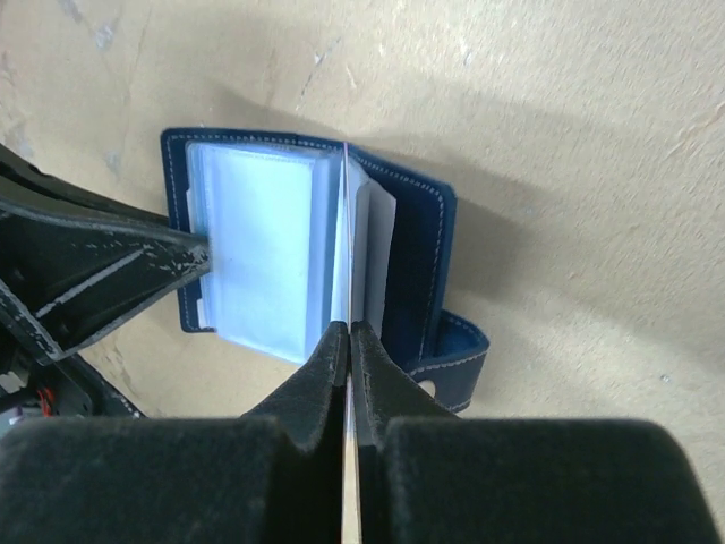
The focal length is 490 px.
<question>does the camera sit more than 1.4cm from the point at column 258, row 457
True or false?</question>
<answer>true</answer>
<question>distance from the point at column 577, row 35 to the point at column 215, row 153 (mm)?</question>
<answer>137mm</answer>
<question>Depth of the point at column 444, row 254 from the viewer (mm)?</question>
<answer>172mm</answer>
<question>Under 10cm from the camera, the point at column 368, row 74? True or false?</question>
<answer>false</answer>
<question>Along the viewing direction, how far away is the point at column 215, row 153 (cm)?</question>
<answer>20.2cm</answer>
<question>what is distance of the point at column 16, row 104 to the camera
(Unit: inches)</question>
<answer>13.1in</answer>
